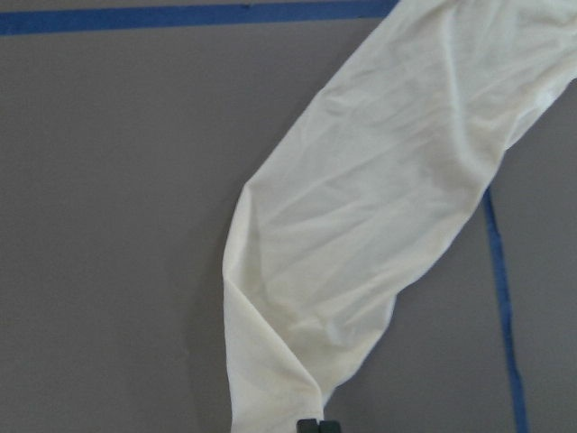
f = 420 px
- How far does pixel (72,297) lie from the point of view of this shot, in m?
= 0.188
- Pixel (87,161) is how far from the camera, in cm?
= 19.1
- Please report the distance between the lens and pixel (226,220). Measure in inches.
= 8.3
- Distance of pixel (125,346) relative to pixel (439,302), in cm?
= 17.6
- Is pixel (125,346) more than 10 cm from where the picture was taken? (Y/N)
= Y
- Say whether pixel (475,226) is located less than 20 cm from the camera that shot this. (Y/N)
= N
